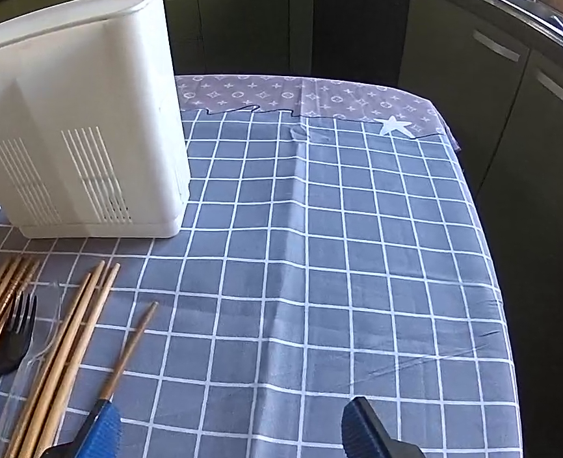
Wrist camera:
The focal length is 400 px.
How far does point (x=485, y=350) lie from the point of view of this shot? I'd estimate 212 millimetres.
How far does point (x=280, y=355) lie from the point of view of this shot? I'd estimate 206 millimetres.
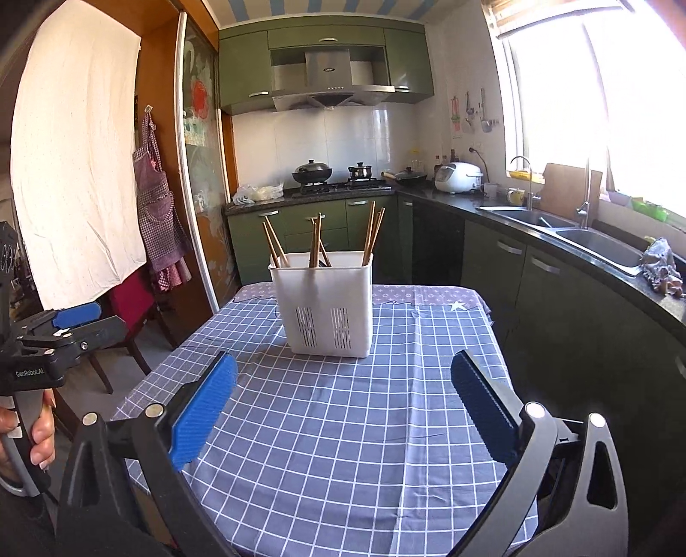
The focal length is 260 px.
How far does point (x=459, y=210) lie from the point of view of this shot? I'd estimate 1101 millimetres.
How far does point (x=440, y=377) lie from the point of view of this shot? I'd estimate 344 millimetres.
